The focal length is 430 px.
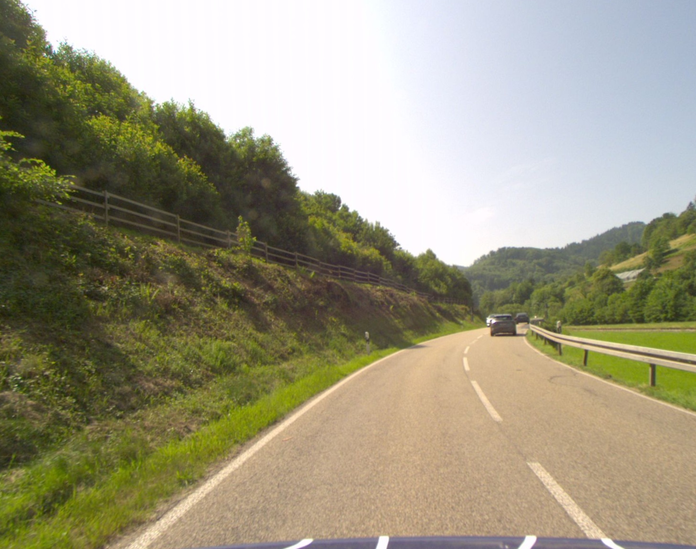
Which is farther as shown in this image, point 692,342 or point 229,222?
point 692,342

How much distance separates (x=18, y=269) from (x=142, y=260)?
401cm

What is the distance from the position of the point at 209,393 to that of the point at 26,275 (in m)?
3.51

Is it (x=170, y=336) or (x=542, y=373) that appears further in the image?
(x=542, y=373)

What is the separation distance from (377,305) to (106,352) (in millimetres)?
21856

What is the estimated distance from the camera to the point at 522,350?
1992cm

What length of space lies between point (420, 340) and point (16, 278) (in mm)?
22542

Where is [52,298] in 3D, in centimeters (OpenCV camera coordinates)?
(-480, 44, 758)

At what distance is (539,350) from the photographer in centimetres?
1840

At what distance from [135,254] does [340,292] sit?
1178 cm

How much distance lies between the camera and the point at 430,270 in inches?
2941

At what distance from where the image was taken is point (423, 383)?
10630mm

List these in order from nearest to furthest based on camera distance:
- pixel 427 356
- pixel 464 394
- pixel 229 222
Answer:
pixel 464 394 < pixel 427 356 < pixel 229 222

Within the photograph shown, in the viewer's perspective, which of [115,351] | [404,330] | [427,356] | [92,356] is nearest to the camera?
[92,356]

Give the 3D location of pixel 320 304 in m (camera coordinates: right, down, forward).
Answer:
(-1.10, 1.43, 19.48)

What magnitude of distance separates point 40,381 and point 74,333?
166 centimetres

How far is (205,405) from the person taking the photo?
24.5 feet

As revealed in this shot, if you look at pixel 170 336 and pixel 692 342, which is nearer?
pixel 170 336

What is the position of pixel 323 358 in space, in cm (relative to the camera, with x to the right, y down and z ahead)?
(-73, 282, 1429)

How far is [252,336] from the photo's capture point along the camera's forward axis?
11.9 meters

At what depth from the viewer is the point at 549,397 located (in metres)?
8.35

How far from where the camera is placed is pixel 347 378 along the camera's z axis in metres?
11.9

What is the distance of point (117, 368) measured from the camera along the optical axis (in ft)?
22.8
